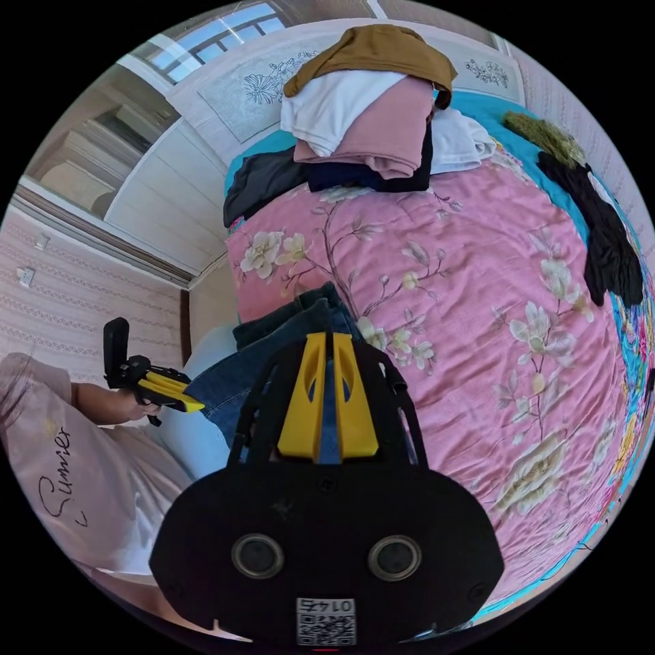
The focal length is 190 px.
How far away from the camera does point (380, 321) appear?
0.294 meters

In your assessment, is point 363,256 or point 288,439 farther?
point 363,256

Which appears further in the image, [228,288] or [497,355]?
[228,288]

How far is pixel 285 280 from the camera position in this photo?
1.208ft

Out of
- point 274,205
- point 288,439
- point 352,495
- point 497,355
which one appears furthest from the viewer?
point 274,205

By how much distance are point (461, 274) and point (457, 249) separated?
0.051 meters

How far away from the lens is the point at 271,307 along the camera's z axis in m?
0.372

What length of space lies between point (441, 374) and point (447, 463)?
0.150 meters

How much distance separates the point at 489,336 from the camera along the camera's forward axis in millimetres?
241

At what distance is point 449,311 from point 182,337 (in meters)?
1.779

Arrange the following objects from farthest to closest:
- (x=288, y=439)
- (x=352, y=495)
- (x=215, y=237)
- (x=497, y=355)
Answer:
1. (x=215, y=237)
2. (x=497, y=355)
3. (x=288, y=439)
4. (x=352, y=495)

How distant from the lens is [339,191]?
1.231 feet

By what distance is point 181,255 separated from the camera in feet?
3.888

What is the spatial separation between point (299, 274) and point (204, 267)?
1553 mm

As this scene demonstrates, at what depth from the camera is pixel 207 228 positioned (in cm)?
110.1

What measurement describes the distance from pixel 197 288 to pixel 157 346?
0.655 meters

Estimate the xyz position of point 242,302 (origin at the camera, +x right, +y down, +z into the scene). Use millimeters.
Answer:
(-195, -71, 413)

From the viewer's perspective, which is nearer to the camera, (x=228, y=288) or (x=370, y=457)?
(x=370, y=457)

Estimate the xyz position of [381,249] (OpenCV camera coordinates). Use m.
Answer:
(0.097, -0.150, 0.315)

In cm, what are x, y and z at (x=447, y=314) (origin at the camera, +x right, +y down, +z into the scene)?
(19.2, -2.9, 26.6)

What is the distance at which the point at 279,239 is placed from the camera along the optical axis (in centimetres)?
39.4

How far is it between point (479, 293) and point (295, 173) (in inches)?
20.75

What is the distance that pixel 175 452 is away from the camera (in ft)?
1.066
